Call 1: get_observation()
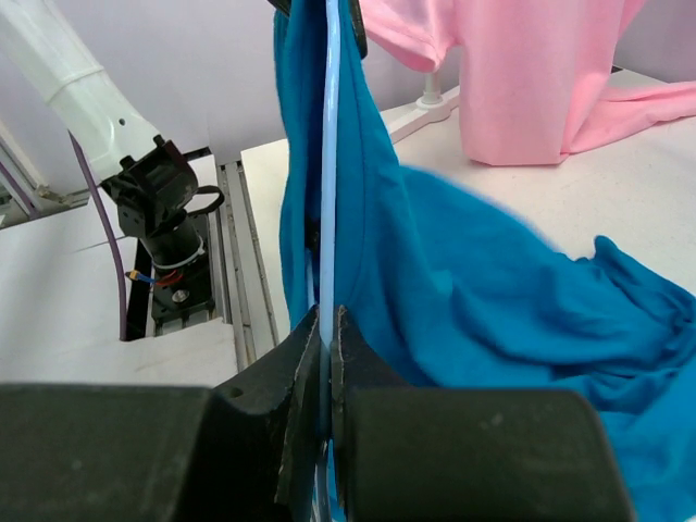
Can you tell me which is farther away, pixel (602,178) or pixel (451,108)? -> pixel (451,108)
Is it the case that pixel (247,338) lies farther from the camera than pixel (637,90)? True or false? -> false
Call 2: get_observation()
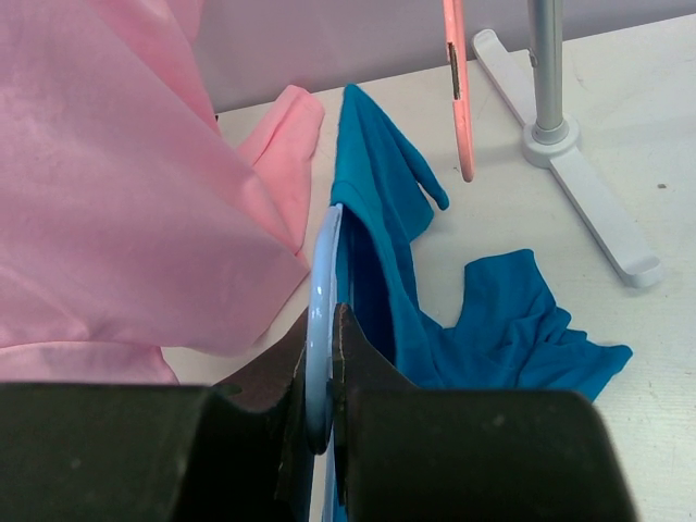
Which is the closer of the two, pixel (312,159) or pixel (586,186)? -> pixel (586,186)
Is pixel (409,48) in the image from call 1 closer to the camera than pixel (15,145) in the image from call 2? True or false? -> false
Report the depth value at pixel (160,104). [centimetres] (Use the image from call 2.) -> approximately 37.6 cm
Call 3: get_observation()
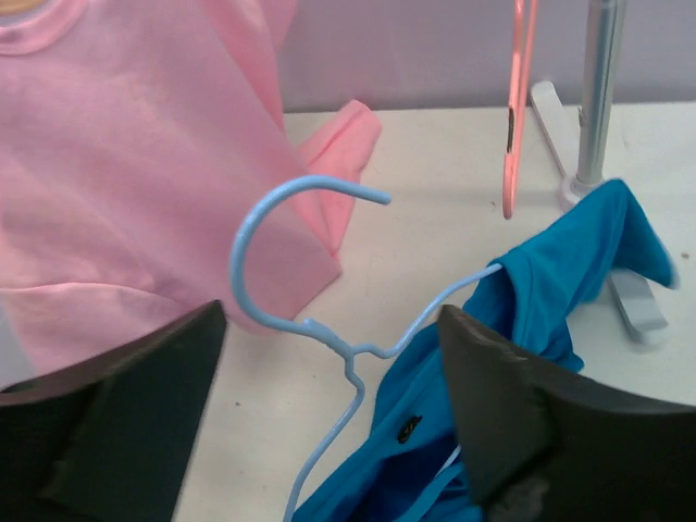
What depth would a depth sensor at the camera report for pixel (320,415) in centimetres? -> approximately 48.8 cm
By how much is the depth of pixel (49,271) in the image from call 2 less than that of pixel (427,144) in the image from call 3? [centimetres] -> 37.7 cm
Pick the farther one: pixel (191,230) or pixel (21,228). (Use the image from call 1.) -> pixel (21,228)
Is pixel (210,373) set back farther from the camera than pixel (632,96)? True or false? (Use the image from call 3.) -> false
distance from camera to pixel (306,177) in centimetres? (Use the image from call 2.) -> approximately 58.1 cm
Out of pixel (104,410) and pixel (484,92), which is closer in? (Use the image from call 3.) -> pixel (104,410)
